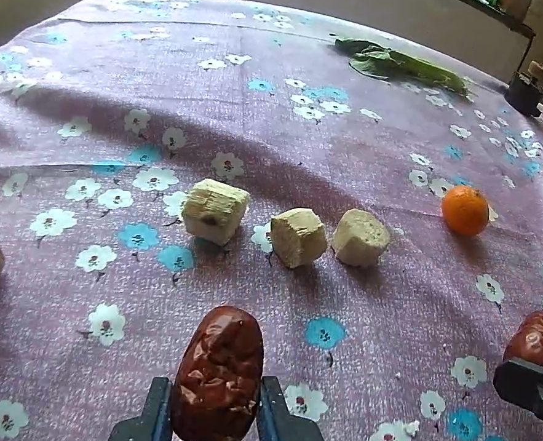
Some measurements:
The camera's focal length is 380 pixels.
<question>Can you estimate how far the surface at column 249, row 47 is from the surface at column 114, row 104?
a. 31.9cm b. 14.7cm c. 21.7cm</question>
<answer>c</answer>
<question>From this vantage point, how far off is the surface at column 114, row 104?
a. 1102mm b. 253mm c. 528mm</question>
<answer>b</answer>
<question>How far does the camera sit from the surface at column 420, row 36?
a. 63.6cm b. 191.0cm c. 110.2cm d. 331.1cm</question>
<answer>c</answer>
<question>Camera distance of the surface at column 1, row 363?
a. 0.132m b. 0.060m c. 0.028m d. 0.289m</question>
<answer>a</answer>
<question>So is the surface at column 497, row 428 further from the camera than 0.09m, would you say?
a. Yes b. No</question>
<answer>a</answer>
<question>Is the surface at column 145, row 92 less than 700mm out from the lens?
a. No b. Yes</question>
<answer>b</answer>
